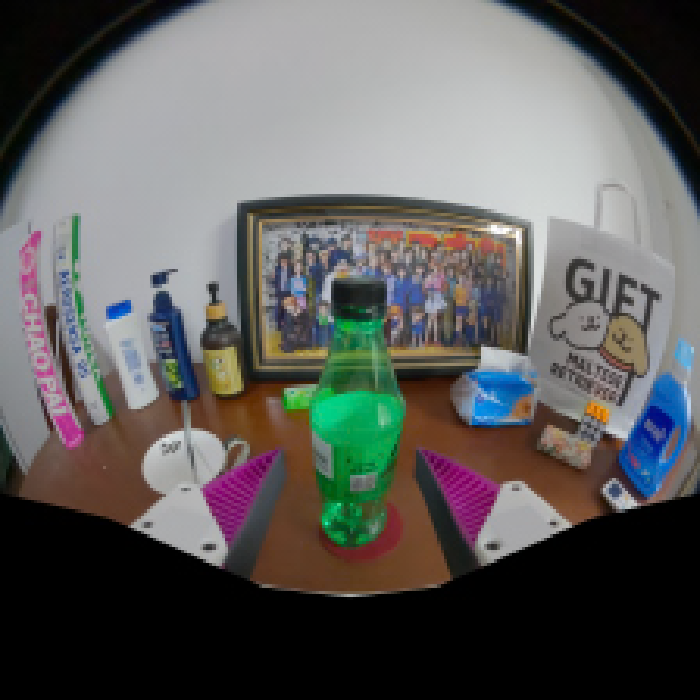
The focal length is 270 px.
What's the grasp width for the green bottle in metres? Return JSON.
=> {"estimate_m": 0.057}
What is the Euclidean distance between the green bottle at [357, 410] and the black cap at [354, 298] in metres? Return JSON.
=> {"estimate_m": 0.062}
